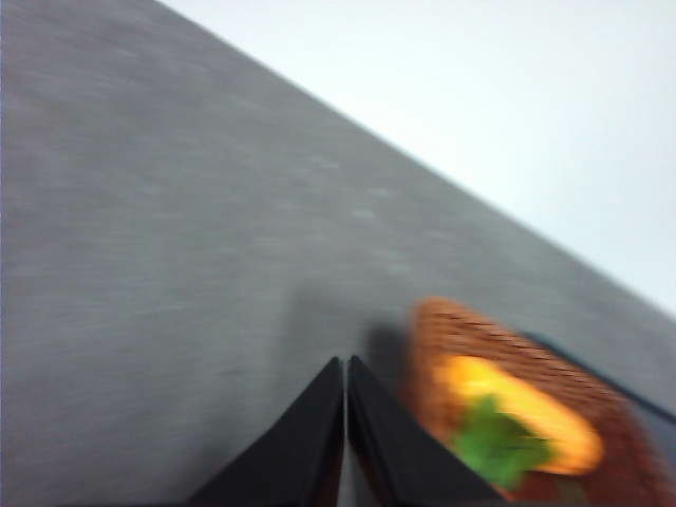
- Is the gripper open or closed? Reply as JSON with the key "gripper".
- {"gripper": "closed"}
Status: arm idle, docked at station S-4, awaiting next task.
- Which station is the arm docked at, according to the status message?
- Station S-4
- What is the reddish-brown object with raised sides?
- It is a container, such as a tray or shallow bowl, with colorful items inside.
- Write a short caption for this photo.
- Robot gripper near a container on a grey surface
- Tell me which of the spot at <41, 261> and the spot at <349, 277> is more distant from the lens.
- The spot at <349, 277>
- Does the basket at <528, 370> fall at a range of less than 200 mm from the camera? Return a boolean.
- False
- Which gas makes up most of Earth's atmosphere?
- Nitrogen
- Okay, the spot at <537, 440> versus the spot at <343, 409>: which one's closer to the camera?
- The spot at <343, 409>
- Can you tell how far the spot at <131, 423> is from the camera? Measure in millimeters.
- 214 mm
